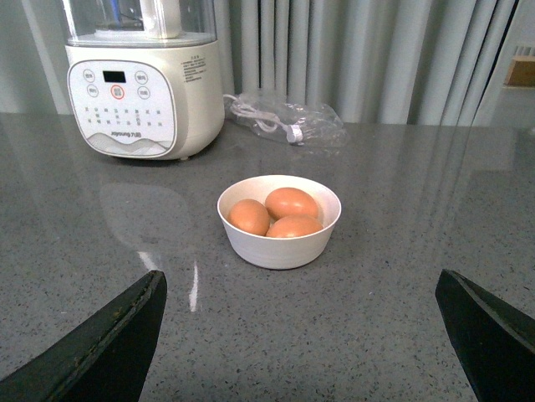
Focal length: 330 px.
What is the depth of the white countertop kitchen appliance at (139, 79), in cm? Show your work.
Actual size ≈ 21.0 cm
Endpoints: (68, 79), (220, 79)
Size in the image = 220 − 68 = 152 px
Depth = focal length × actual size ÷ size in the image = 330 × 21.0 ÷ 152 = 45.6 cm
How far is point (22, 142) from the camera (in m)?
0.59
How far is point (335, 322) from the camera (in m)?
0.26
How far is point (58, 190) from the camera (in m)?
0.44
